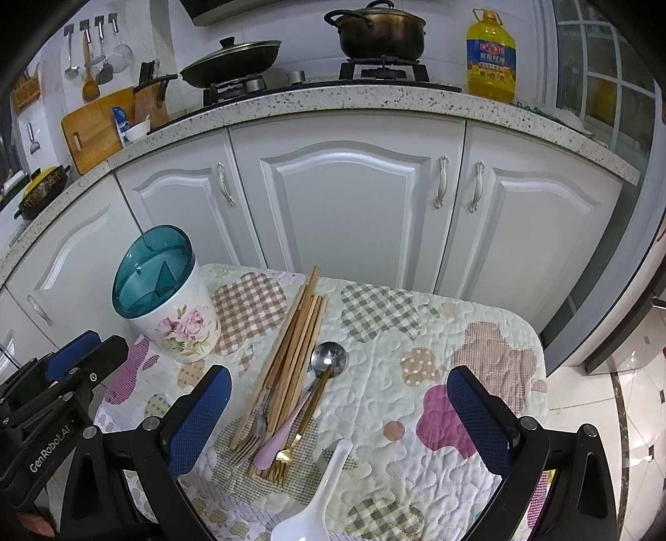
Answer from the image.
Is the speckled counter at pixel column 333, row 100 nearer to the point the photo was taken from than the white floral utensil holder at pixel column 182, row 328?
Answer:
nope
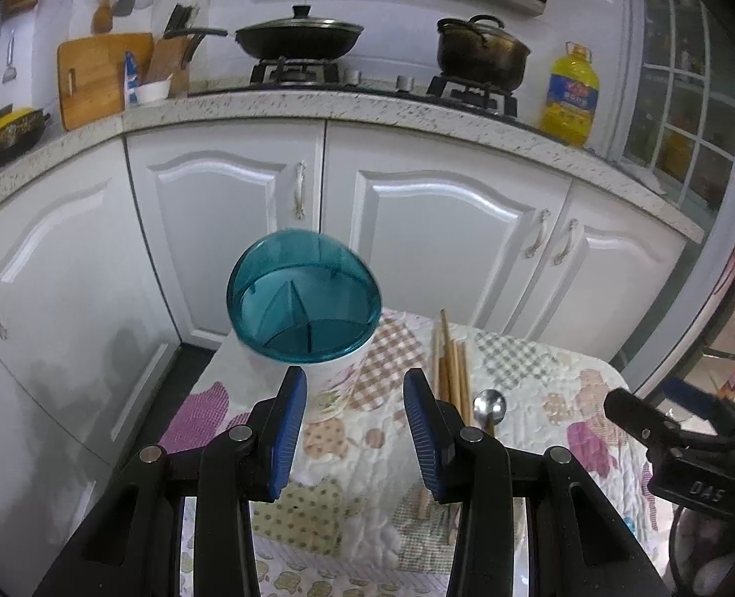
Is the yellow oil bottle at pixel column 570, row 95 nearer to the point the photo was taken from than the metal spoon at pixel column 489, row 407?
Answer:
nope
